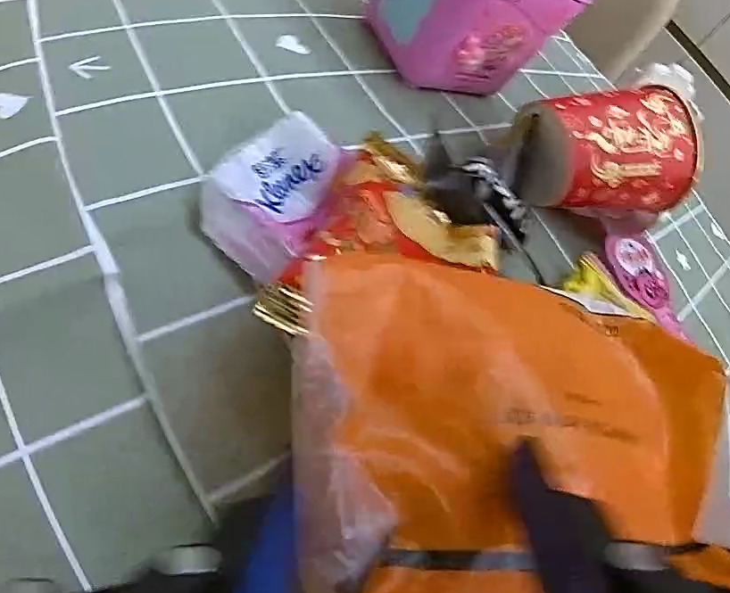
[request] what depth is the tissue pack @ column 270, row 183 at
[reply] Estimated at 6.9 inches.
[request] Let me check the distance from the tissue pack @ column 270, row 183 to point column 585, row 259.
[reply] About 5.5 inches apart.
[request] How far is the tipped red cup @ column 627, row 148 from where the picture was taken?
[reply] Looks like 8.9 inches.
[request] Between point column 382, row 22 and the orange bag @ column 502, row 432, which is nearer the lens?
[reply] The orange bag @ column 502, row 432 is closer to the camera.
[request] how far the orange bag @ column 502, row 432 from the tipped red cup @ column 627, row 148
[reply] About 6.7 inches, straight-line.
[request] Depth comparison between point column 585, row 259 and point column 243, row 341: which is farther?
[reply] Point column 585, row 259 lies farther out.
